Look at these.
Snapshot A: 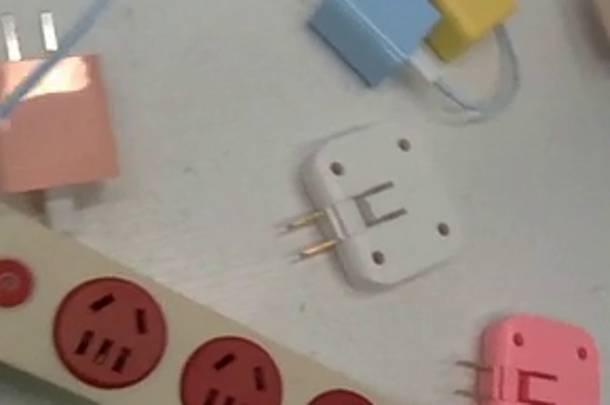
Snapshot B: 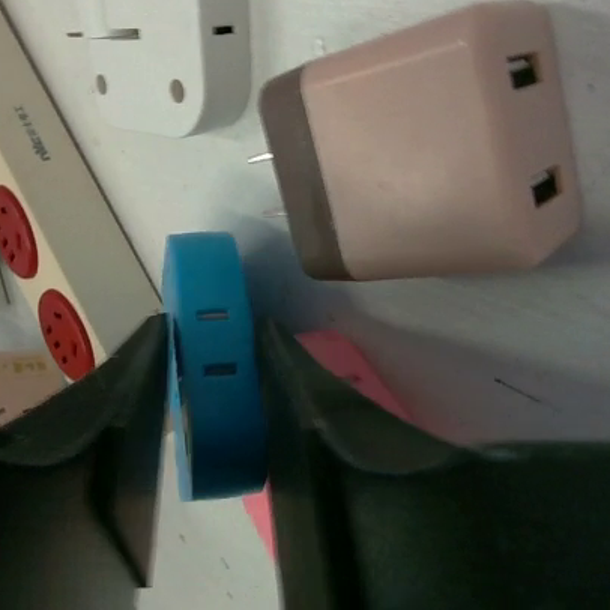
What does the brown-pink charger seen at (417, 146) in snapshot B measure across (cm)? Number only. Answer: 4.9
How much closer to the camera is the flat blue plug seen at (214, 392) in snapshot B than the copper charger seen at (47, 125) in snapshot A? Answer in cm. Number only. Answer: 14.1
